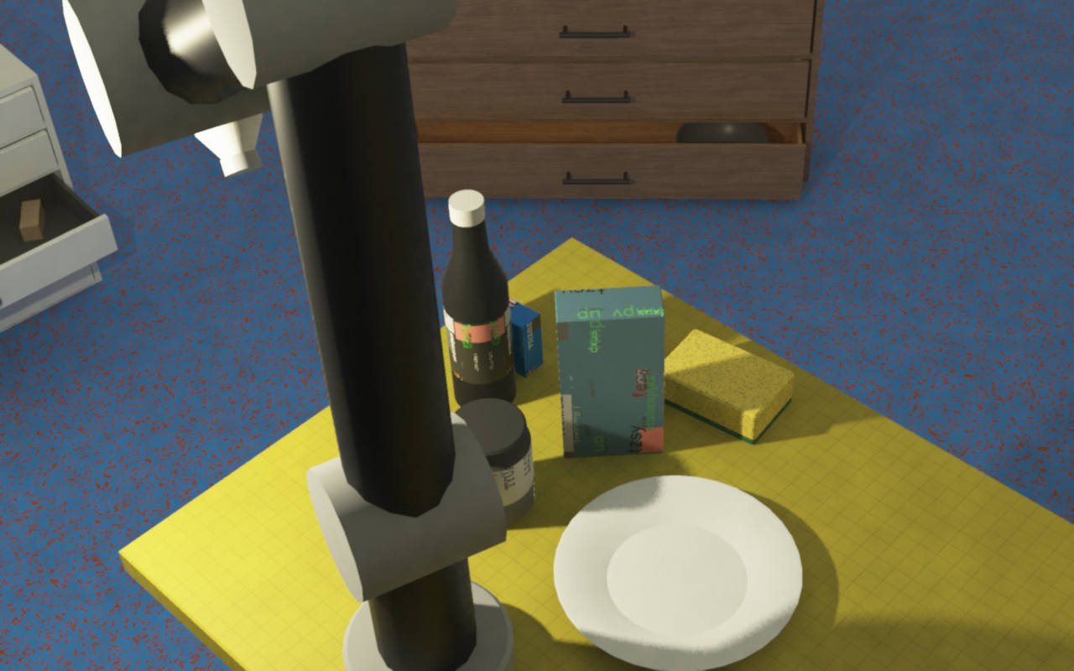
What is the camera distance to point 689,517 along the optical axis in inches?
52.32

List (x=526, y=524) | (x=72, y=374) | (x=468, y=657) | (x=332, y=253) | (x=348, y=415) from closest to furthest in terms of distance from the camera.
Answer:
(x=332, y=253), (x=348, y=415), (x=468, y=657), (x=526, y=524), (x=72, y=374)

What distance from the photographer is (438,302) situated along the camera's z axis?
2987 millimetres

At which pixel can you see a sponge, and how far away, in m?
(726,386), 1.400 m

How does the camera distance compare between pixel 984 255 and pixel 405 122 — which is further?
pixel 984 255

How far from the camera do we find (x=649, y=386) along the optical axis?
133.5cm

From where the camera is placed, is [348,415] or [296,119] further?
[348,415]

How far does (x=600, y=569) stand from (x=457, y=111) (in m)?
1.972

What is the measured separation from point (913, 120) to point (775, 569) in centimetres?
227.2

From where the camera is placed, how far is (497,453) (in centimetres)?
127.5

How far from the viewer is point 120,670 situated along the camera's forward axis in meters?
2.384

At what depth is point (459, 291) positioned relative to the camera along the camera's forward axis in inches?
53.00

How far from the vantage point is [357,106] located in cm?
82.6

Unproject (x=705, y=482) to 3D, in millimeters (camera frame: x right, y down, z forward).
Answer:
(148, 129, 1343)

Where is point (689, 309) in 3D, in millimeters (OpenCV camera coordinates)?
(153, -26, 1536)

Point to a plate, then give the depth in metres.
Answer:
(678, 573), 1.288 metres

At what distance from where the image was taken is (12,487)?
2.680 m

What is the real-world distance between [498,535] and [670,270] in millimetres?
1970

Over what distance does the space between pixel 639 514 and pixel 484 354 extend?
204 mm
